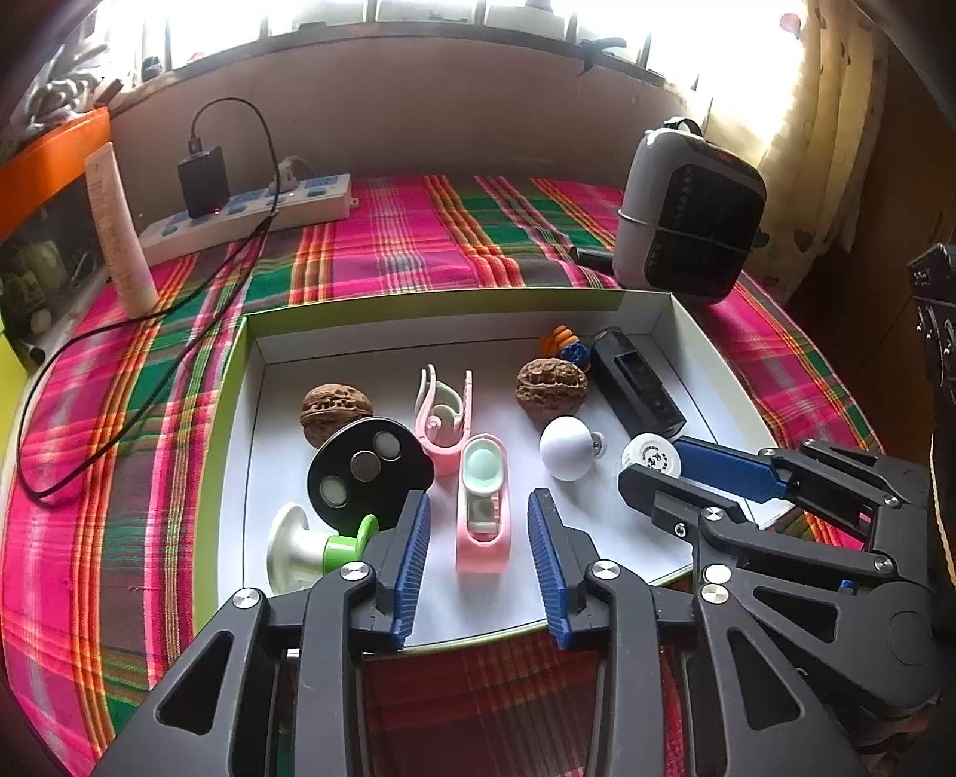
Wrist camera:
Reading the photo row by row from the top, which of the black magnet disc or the heater would you reach first?
the heater
In Hebrew reading order, which of the white-green knob located at (305, 547) or the heater would be read last?
the white-green knob
If the robot exchanged the positions of the heater and the black magnet disc, would the heater appear on the right or left of the black magnet disc?
left
Under the convention that brightness falls off with distance from the lens in a depth image, which object shows up more dimly, the power strip or the black magnet disc?
the power strip
If the power strip is towed to the right on screen, is it being pulled toward the white ball knob located at (566, 449)?
yes
Wedging a spacer between the white ball knob located at (566, 449) and the power strip, should it be placed just left or right of the white ball knob located at (566, 449) in the image?
left
